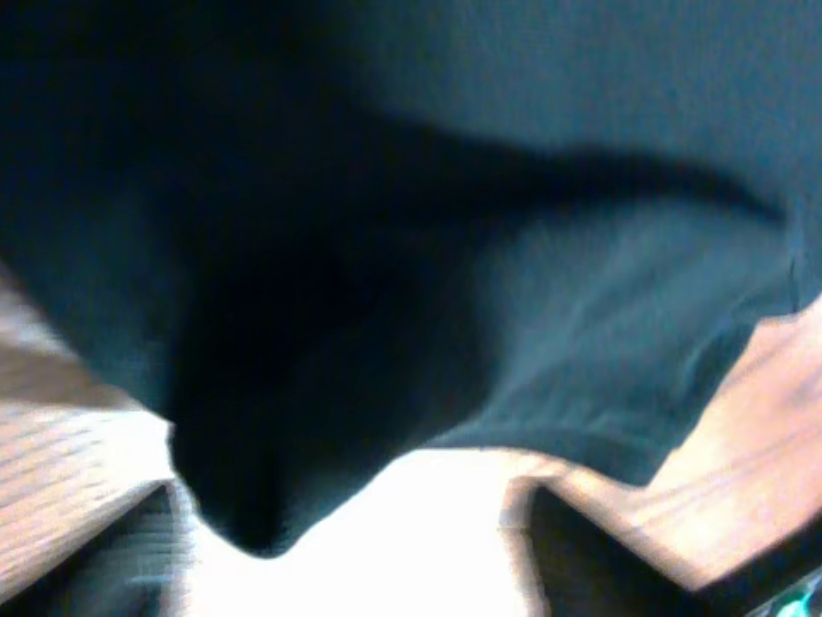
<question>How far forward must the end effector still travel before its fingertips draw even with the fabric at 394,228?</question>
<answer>Around 0.031m.</answer>
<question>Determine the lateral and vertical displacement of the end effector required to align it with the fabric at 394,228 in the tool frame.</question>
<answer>Right 0.009m; up 0.039m.</answer>
